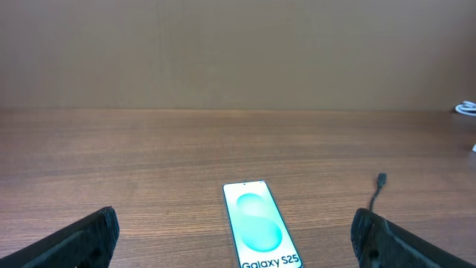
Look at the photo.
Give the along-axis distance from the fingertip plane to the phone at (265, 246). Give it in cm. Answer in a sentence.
The remaining forward travel before the fingers are even with the phone is 12.1cm.
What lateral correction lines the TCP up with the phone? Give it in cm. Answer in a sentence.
The horizontal offset in the image from the tool tip to the phone is 3.1cm right.
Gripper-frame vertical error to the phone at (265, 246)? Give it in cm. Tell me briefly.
The gripper should go 16.5cm down.
